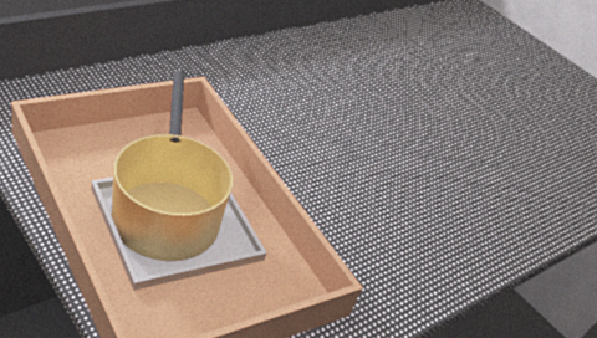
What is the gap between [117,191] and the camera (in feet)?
3.704

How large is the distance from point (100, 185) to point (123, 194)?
16.5 cm

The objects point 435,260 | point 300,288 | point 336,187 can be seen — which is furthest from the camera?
point 336,187

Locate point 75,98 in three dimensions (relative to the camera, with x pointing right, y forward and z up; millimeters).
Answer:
(-429, 1331, 136)

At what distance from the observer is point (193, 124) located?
4.827 ft

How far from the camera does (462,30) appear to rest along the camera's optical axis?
2.129 metres

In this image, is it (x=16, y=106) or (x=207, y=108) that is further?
(x=207, y=108)

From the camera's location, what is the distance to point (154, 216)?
110.2 cm

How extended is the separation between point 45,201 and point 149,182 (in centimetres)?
19.6

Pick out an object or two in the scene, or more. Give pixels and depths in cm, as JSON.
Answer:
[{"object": "pot", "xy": [169, 188], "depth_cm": 130.0}]

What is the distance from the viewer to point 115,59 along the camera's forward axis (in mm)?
1579

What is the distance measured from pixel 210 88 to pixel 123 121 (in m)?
0.192

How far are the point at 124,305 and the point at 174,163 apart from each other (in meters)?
0.299

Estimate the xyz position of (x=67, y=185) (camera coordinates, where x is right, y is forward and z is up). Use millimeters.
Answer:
(-417, 1249, -30)

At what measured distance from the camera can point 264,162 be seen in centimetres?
132.3

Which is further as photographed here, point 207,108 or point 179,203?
point 207,108

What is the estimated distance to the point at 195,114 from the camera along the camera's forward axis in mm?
1499

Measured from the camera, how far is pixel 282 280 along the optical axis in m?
1.211
